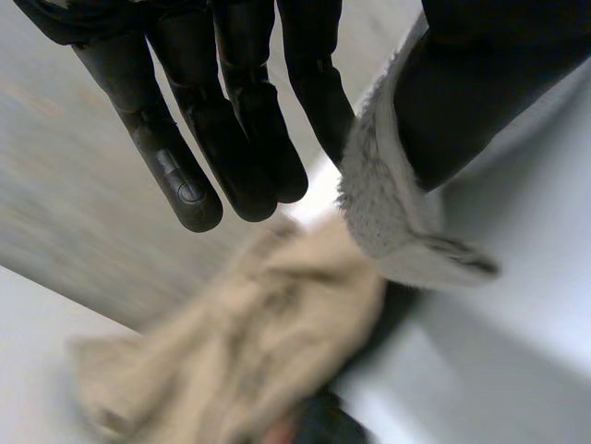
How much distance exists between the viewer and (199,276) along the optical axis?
2.404 feet

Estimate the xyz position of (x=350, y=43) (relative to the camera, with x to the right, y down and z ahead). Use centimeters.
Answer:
(11.0, -37.0, 73.3)

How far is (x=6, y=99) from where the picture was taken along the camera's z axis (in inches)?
23.06

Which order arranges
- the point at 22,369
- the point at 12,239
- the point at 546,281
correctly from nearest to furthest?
1. the point at 546,281
2. the point at 22,369
3. the point at 12,239

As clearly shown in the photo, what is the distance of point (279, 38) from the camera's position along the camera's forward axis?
2.252ft

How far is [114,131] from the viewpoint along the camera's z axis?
63.8cm

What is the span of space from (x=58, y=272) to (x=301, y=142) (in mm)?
518

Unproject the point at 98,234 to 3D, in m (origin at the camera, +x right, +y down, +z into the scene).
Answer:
(-0.363, 0.017, 0.662)

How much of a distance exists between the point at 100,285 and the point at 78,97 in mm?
337

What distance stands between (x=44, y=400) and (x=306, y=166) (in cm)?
57.0

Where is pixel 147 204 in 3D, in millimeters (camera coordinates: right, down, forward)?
(-279, -38, 677)

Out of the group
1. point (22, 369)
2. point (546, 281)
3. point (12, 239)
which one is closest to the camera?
point (546, 281)

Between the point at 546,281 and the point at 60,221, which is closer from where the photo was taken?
the point at 546,281

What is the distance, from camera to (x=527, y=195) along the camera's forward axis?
0.31 metres

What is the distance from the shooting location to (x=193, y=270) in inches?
28.60

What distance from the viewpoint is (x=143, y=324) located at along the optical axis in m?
0.71

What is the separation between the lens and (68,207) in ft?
2.10

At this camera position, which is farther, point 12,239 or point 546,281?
point 12,239

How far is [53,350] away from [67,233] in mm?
210

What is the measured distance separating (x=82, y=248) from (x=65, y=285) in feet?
0.25

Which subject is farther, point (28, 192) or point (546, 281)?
point (28, 192)

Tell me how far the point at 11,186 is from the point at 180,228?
285 millimetres

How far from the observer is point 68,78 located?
1.979ft
